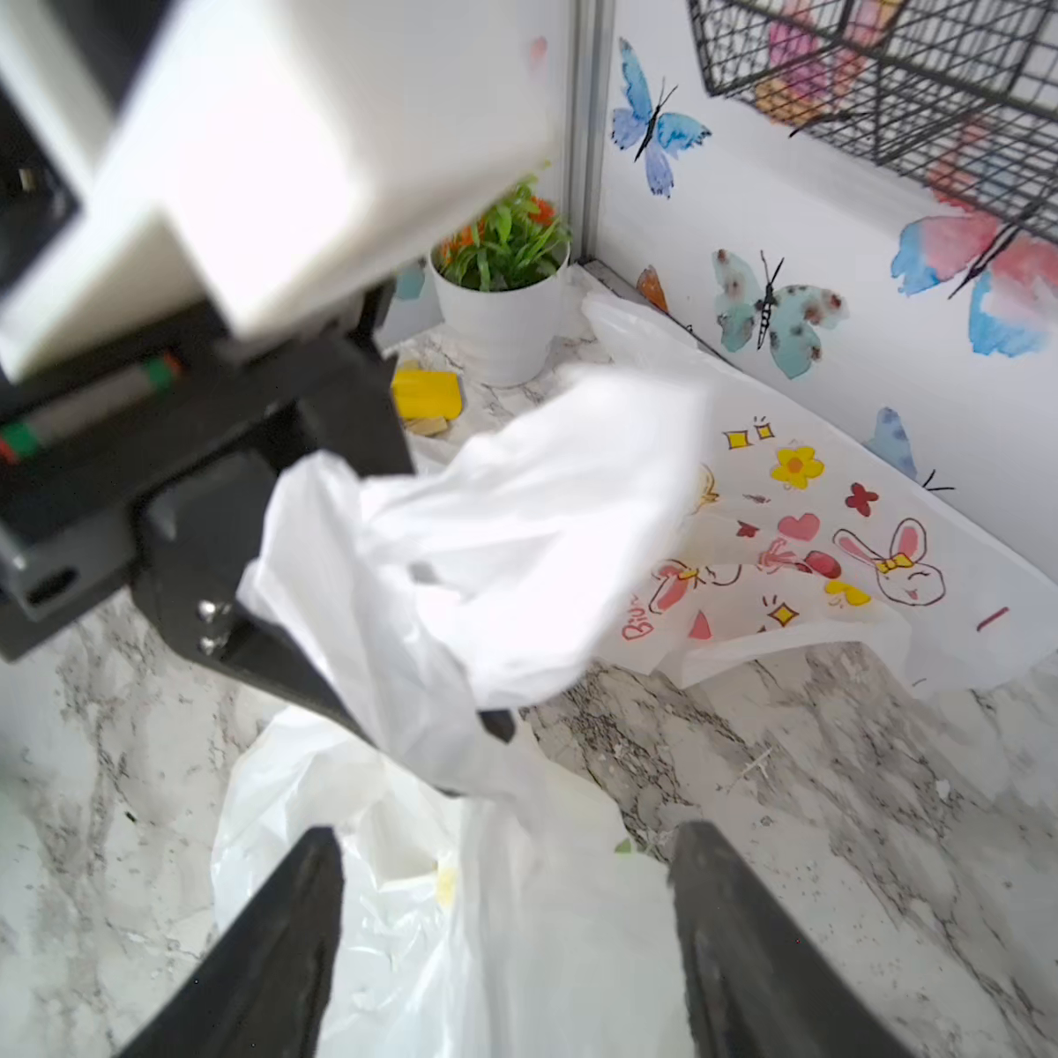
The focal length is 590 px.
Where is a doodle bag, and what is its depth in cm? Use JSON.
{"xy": [815, 553], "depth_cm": 40.2}
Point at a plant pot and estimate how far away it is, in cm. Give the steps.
Pixel: (502, 321)
Edges: (444, 321), (561, 317)
Apparent size = √((561 − 444)² + (321 − 317)²) = 117 px
Actual size ≈ 10.9 cm
Depth = focal length × actual size ÷ apparent size = 590 × 10.9 ÷ 117 = 55.0 cm
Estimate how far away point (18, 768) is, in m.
0.419
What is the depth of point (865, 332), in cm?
49.6
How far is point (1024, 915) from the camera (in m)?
0.338
